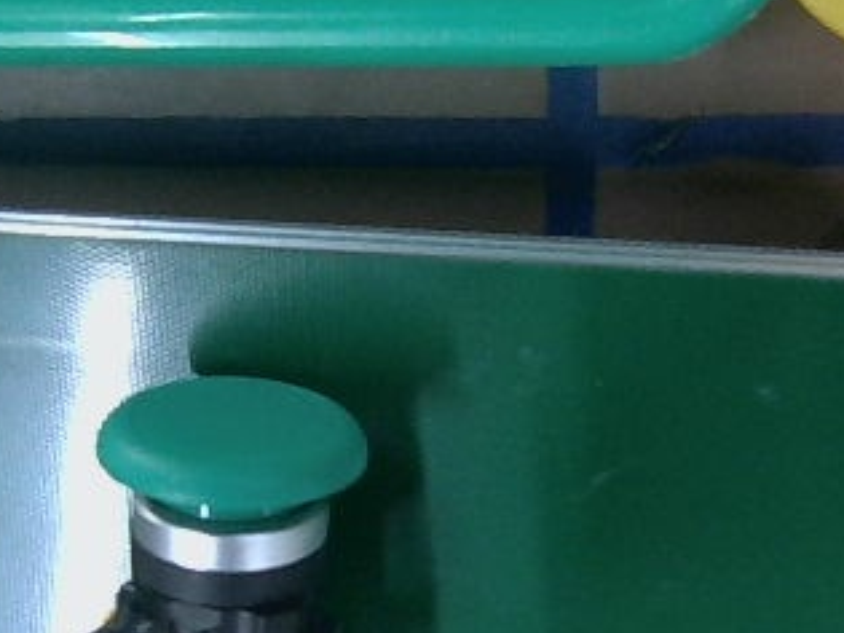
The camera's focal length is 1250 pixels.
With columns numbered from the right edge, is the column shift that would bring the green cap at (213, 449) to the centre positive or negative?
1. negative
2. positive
1
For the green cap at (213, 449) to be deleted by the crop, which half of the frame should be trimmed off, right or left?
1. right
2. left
2
